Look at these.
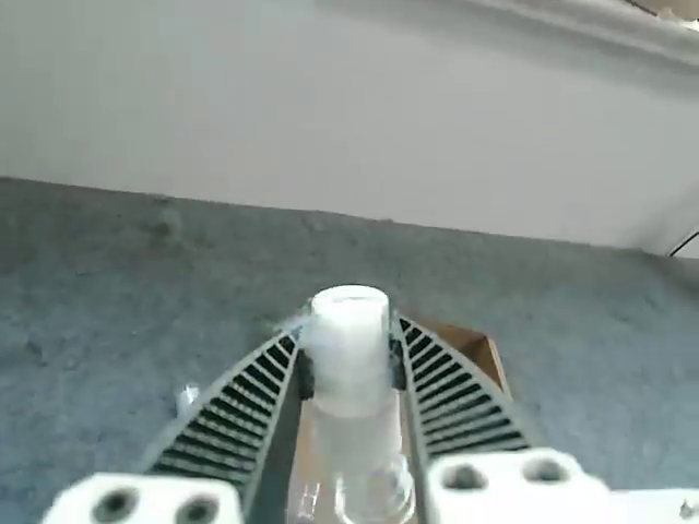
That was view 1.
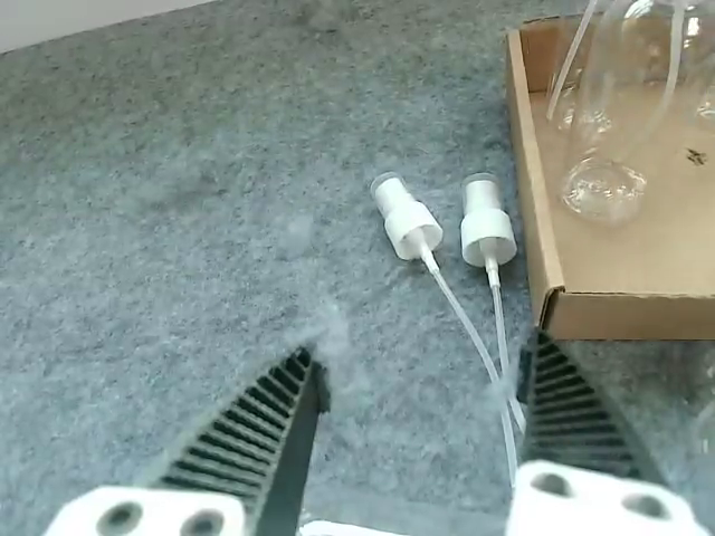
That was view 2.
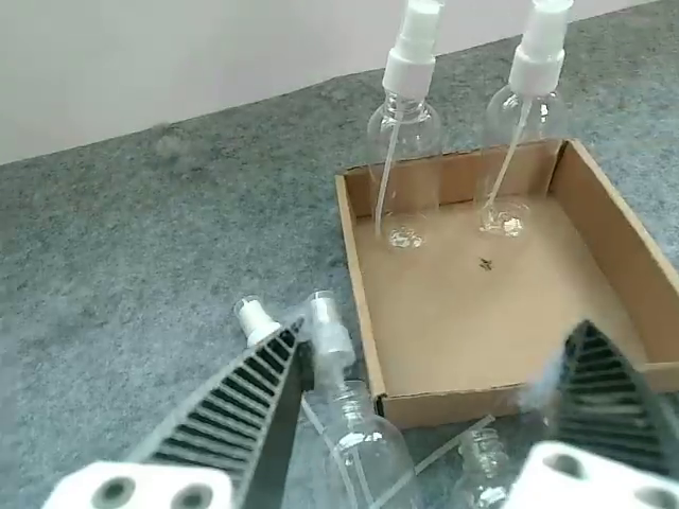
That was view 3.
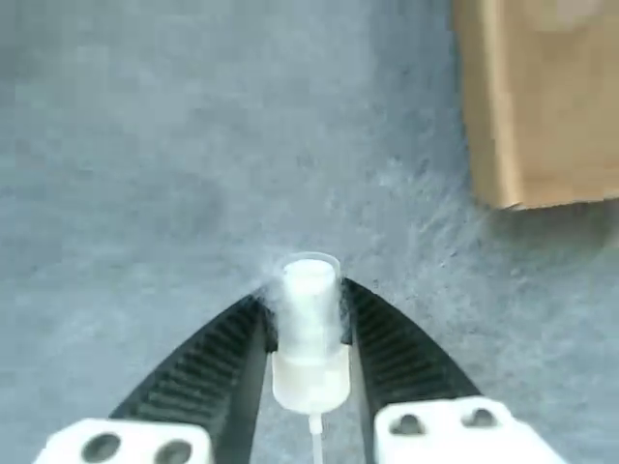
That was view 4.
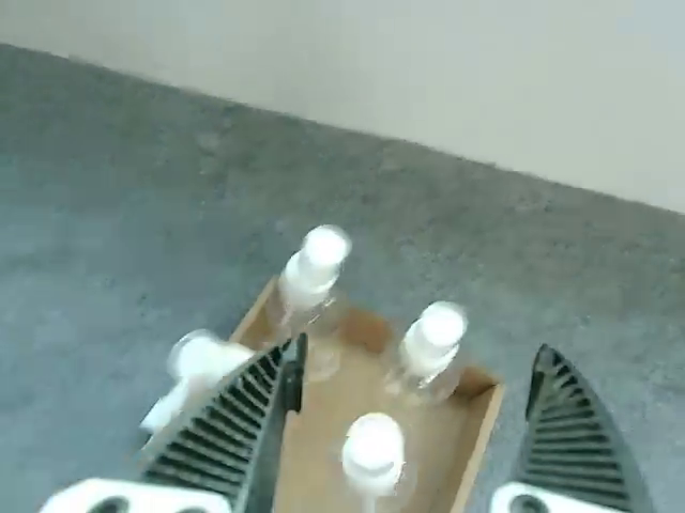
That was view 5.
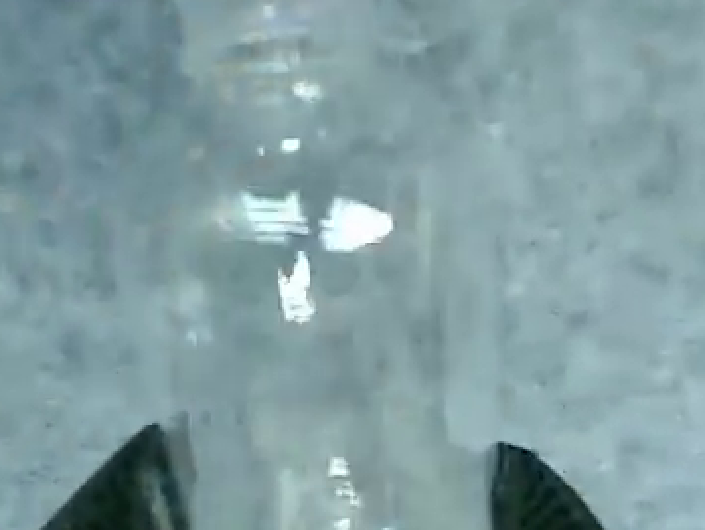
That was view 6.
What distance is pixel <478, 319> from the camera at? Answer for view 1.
Pixel <478, 319> sits about 0.486 m away.

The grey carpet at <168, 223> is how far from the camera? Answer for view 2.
0.276 m, roughly.

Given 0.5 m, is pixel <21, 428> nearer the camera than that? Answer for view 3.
yes

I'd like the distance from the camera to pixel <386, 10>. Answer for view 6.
Somewhere near 0.115 m.

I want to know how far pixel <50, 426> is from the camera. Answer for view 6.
About 0.149 m.

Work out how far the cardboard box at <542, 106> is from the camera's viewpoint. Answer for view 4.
0.168 m, roughly.

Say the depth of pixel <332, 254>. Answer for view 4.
It's 0.194 m away.

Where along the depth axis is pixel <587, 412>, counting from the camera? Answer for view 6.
Close to 0.140 m.

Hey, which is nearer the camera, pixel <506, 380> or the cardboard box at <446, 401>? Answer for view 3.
The cardboard box at <446, 401>, it seems.

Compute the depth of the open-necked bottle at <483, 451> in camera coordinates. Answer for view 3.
0.225 m.

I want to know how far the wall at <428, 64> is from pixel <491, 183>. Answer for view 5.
About 0.111 m apart.

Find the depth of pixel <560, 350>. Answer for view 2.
Looks like 0.118 m.

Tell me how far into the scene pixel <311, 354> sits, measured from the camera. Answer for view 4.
0.121 m from the camera.

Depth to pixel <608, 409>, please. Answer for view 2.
That's 0.098 m.

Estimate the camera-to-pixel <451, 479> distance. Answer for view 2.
Roughly 0.183 m from the viewpoint.

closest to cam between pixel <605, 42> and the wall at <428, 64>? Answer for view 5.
Pixel <605, 42> is closer to the camera.

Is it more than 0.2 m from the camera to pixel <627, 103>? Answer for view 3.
yes

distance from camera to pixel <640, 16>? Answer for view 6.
It's about 0.114 m away.

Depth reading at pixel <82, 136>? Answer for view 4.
About 0.194 m.

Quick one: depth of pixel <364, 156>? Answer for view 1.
0.530 m or so.

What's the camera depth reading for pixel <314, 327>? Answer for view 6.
Around 0.129 m.

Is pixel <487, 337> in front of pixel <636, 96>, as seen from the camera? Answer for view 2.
yes

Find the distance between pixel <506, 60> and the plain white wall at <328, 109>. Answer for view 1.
0.182 m

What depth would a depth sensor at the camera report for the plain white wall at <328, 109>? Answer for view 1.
Looks like 0.492 m.

